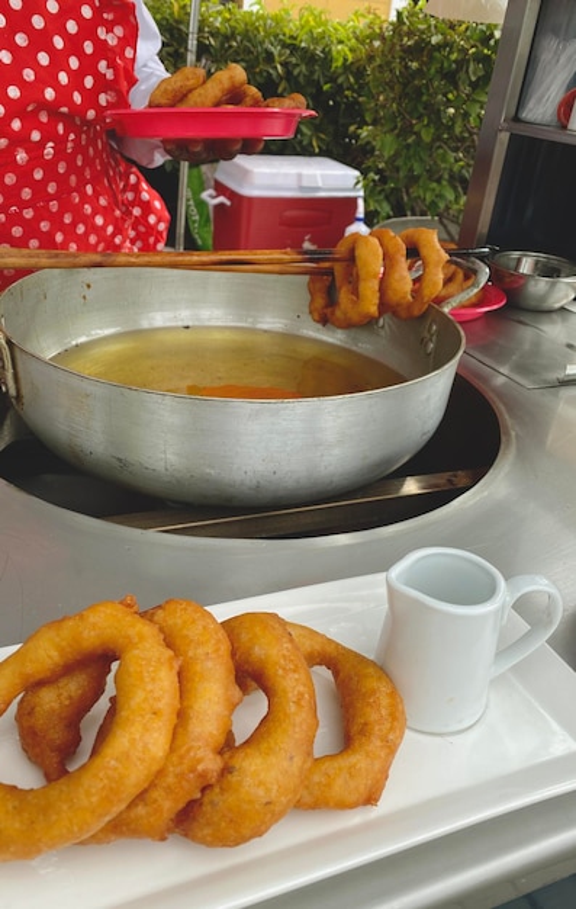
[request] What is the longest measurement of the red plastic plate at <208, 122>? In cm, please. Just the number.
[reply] 27.0
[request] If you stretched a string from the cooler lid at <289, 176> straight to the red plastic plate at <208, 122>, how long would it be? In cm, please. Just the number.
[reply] 123.7
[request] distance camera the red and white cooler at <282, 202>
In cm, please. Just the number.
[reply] 271.2
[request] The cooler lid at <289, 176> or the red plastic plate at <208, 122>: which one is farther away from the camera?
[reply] cooler lid
